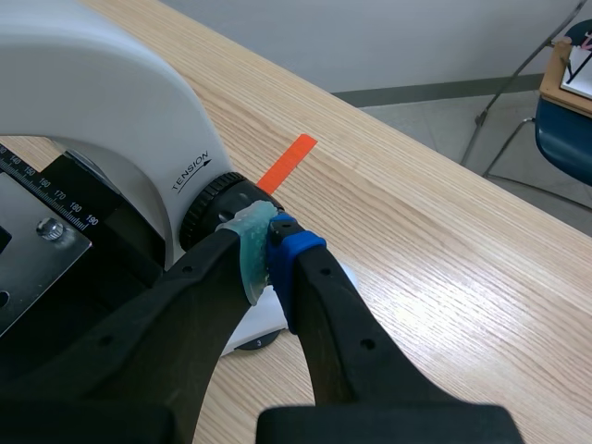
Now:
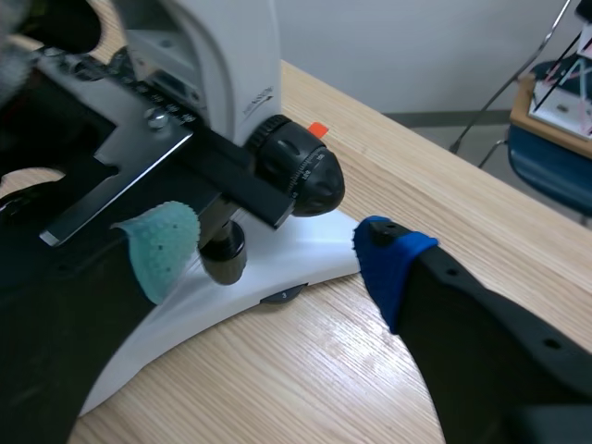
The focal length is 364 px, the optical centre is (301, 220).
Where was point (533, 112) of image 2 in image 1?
[567, 83]
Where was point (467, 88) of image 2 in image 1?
[494, 54]
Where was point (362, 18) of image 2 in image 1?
out of view
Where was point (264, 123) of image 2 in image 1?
[207, 187]
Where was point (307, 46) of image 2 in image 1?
[315, 22]
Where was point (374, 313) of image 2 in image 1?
hidden
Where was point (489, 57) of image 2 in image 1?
[520, 18]
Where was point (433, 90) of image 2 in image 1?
[456, 58]
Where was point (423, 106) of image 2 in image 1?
[445, 76]
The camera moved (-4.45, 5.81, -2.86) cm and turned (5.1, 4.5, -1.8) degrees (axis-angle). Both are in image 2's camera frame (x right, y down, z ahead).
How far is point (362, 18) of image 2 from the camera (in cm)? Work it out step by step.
Same point in image 1: out of view, so can't triangulate
Estimated depth ≈ 105.8 cm
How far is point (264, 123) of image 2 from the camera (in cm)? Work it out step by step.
Same point in image 1: (207, 187)
Lens distortion: small
Without the rotation = (207, 187) rotated by (-5.1, -4.5, 1.8) degrees = (177, 216)
Shift in y = 216 − 123 = 93 px
Pixels from centre = 216 − 220 = -4 px
Depth = (focal length × move down − pixels from centre × move ahead) ÷ shift = (364 × 5.81 − (-4) × (-2.86)) ÷ 93 = (2114.84 − 11.44) ÷ 93 = 2103.4 ÷ 93 = 22.6 cm
